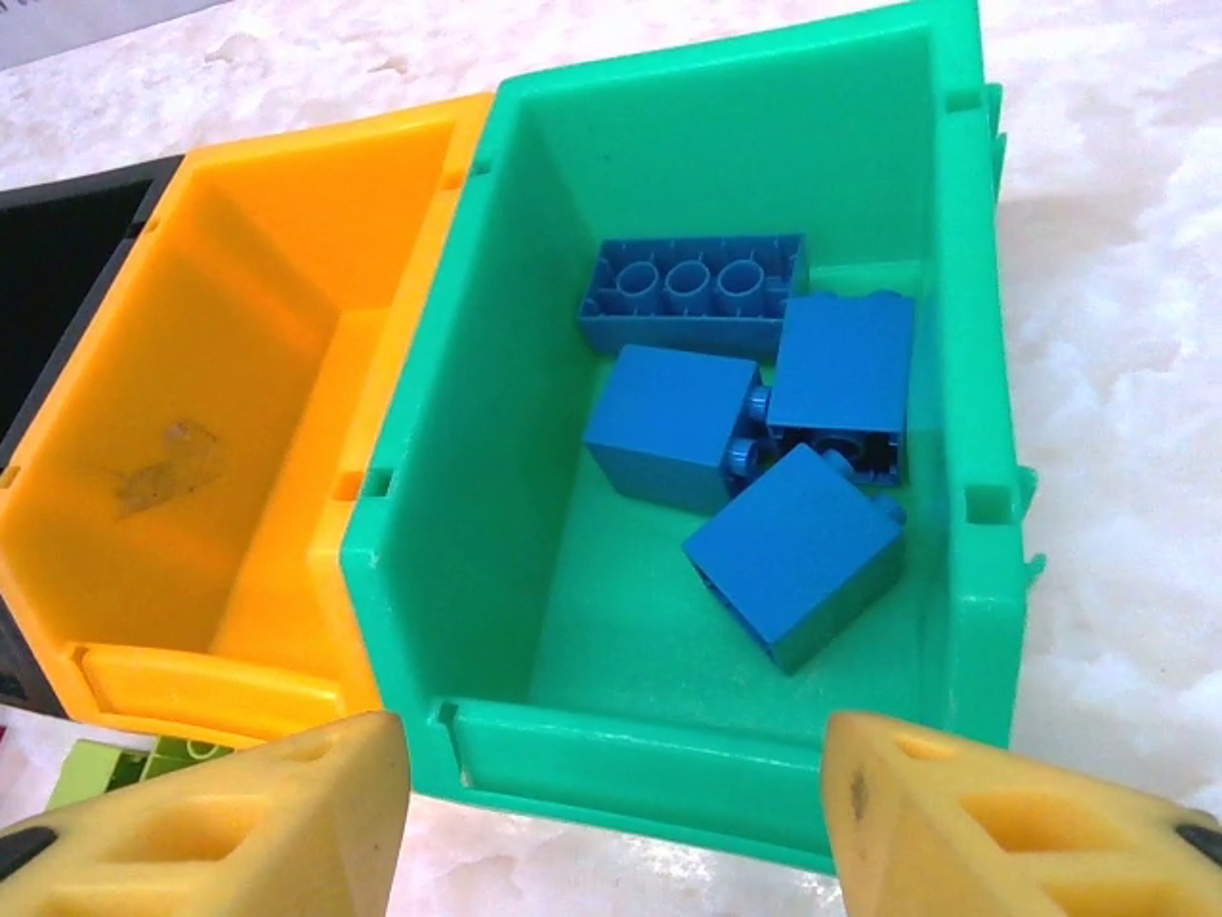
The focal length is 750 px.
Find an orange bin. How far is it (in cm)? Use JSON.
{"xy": [184, 478], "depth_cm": 24.2}
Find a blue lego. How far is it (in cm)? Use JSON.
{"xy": [804, 549], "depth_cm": 16.5}
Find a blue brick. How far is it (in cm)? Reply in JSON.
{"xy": [846, 344], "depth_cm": 18.4}
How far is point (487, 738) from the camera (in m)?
0.16
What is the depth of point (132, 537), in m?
0.23
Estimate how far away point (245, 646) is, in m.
0.24
